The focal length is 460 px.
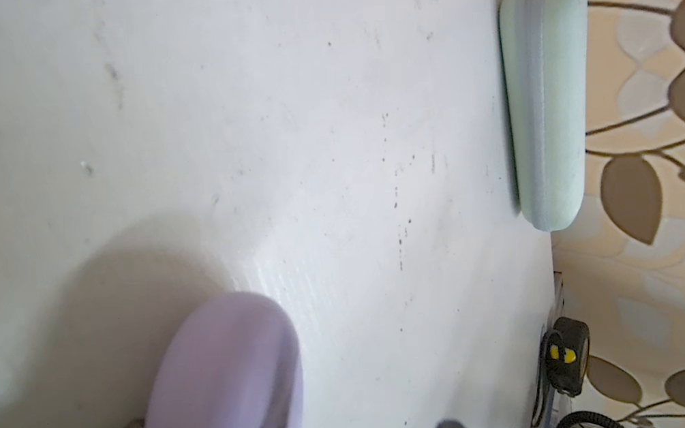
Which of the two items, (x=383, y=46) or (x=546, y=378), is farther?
(x=546, y=378)

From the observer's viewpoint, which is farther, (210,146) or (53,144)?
(210,146)

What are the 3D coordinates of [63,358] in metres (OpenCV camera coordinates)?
(-0.052, 0.025, 0.081)

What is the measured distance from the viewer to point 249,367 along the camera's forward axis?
0.282 feet

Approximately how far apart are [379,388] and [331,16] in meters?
0.134

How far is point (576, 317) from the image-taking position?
674 mm

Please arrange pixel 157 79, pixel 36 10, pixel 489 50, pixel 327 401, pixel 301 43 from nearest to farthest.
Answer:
1. pixel 36 10
2. pixel 157 79
3. pixel 301 43
4. pixel 327 401
5. pixel 489 50

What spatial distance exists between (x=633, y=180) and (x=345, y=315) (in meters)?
0.506

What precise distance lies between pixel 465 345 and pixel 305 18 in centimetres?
21.6

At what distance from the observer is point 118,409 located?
0.300 feet

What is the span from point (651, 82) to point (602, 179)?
0.113 meters

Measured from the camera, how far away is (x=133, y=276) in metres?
0.092

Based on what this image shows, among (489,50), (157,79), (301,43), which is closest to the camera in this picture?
(157,79)

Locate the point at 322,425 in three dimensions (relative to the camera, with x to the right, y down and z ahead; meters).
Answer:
(-0.007, 0.065, 0.156)

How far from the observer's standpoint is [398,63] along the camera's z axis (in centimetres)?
19.0

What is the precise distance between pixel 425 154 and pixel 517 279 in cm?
23.2

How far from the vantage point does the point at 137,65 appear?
8.8cm

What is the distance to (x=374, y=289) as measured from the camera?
0.181 meters

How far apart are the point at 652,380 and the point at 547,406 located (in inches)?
9.26

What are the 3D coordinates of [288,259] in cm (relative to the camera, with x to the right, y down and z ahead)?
(-1.6, 1.2, 13.4)

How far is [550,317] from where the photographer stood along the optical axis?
0.568 m

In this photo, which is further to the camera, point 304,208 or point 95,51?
point 304,208

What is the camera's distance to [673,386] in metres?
0.665
